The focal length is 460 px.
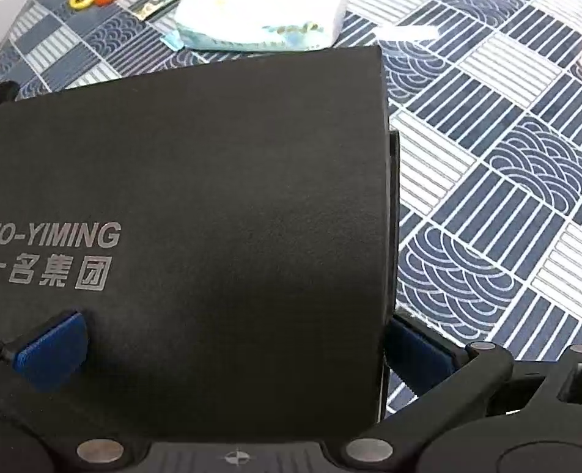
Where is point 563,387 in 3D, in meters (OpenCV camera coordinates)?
(0.053, 0.029, 0.074)

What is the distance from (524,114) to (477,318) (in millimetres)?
173

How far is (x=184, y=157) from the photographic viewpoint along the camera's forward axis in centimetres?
15.5

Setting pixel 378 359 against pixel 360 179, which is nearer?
pixel 378 359

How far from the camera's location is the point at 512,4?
38.4 centimetres

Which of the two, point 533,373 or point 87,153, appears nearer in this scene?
point 533,373

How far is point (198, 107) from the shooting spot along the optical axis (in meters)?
0.16

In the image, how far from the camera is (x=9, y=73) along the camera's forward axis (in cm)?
50.9

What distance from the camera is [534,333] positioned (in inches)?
10.29

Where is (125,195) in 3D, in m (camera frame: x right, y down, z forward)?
(-0.058, -0.014, 0.154)

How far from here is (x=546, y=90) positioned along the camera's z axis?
33.4 centimetres

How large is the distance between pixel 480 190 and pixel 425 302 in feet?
0.30

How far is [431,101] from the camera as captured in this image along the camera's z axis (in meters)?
0.35

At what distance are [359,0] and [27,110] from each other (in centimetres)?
35.5

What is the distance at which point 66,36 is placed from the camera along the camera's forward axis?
20.10 inches

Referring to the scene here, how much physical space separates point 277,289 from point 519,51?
0.36 metres

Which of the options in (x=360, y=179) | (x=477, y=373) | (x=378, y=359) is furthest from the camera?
(x=360, y=179)

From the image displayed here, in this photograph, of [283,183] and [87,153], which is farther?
[87,153]

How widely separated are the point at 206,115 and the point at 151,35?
37.7 centimetres

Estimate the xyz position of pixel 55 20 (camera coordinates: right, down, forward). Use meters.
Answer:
(-0.333, -0.311, 0.542)

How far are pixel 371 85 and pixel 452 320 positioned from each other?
0.18 metres

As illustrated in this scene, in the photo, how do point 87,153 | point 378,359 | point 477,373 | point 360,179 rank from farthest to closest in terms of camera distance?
point 87,153, point 360,179, point 378,359, point 477,373

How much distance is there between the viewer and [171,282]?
0.446 feet
